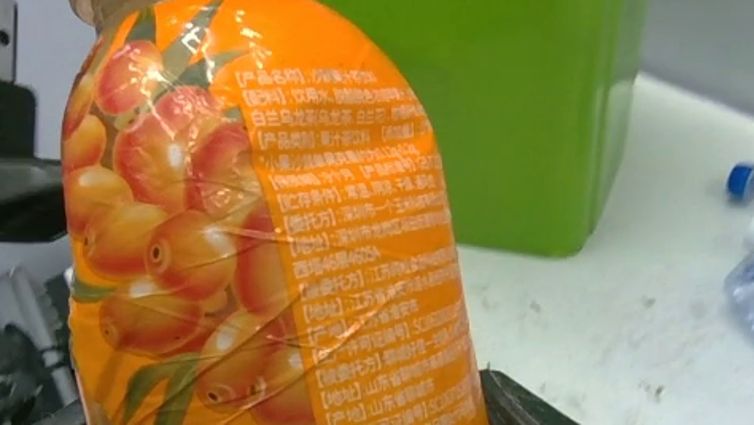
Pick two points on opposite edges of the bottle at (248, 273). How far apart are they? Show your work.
True span: about 5.4 cm
Edge pixels: (71, 306), (452, 237)
Apparent span = sqrt((452 - 71)^2 + (306 - 237)^2) = 387 px
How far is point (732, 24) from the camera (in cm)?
70.6
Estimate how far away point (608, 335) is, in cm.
56.8
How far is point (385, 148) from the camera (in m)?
0.09
